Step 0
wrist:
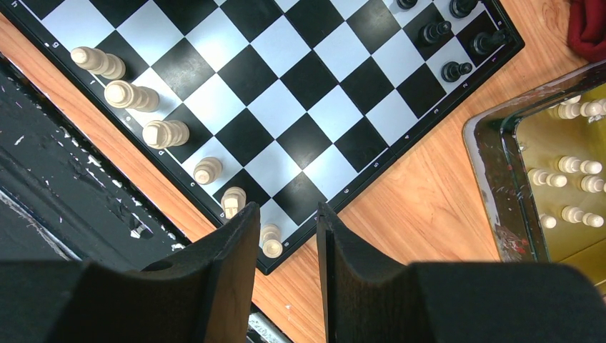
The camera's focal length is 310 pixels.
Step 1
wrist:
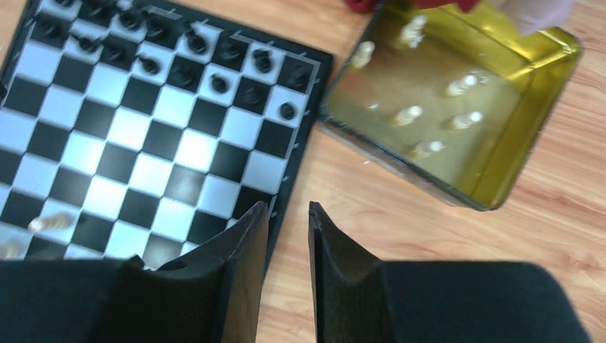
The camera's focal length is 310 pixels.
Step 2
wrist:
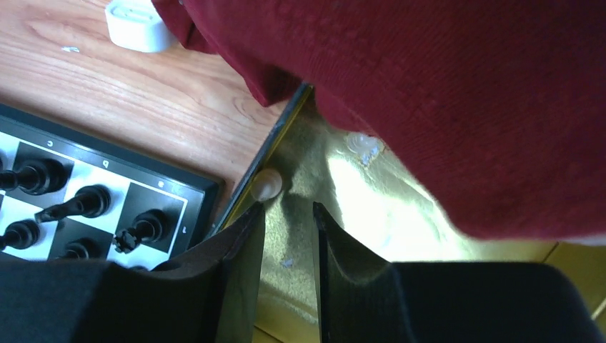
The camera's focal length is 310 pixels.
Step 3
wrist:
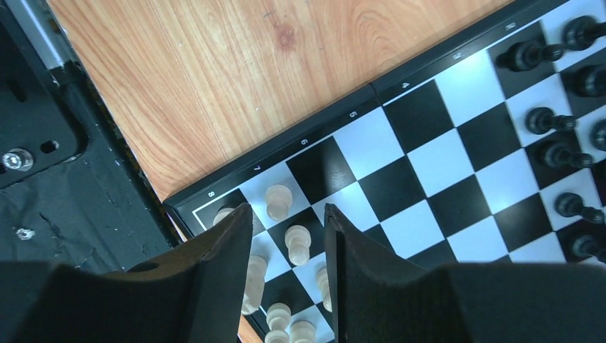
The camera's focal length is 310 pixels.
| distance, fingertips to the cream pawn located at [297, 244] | 1.6 in. |
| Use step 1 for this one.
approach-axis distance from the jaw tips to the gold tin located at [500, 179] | 3.4 in. |
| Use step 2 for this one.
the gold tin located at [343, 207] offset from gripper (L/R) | Right 1.2 in. |
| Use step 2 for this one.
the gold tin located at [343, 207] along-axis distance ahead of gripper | 0.7 in. |
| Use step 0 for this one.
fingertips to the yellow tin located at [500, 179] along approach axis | 2.9 in. |
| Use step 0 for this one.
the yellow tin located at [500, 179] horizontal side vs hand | Right. |
